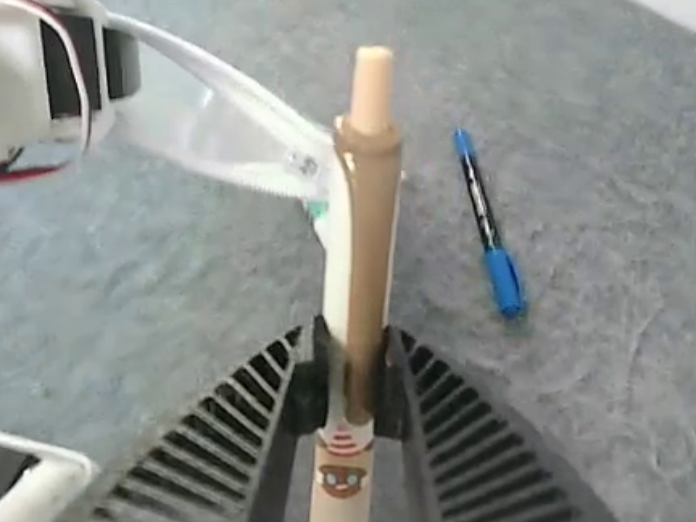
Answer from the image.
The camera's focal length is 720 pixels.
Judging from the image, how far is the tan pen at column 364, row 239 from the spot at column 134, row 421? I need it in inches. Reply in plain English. Approximately 14.3 in.
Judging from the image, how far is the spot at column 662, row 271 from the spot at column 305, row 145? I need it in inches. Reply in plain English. Approximately 11.4 in.
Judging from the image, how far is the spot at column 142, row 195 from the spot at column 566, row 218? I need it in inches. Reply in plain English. Approximately 12.2 in.
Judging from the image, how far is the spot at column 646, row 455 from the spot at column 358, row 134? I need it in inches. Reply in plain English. Approximately 13.5 in.
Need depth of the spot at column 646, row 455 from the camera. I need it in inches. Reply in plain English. Around 15.4 in.
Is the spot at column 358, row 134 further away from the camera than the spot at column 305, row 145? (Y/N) N
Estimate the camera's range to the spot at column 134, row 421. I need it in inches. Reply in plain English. I'd estimate 17.6 in.
